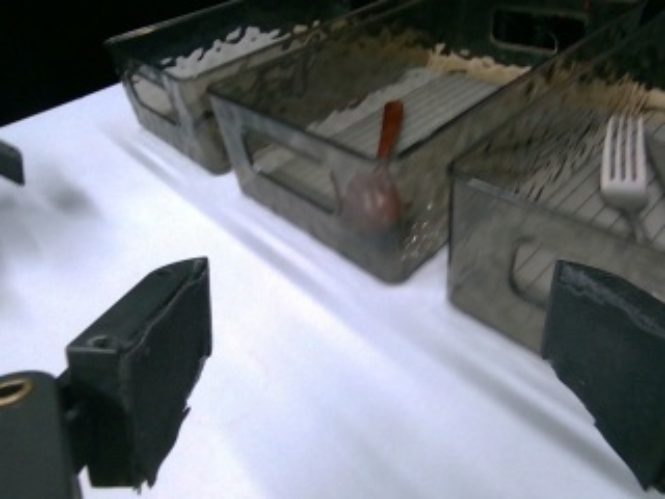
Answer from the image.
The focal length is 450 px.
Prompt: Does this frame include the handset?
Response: No.

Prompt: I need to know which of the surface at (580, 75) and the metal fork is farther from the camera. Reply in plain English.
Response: It's the metal fork.

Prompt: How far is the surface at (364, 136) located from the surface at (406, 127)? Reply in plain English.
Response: Roughly 34 mm.

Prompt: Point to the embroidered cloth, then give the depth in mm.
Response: I can't answer that: there isn't an embroidered cloth in the photo.

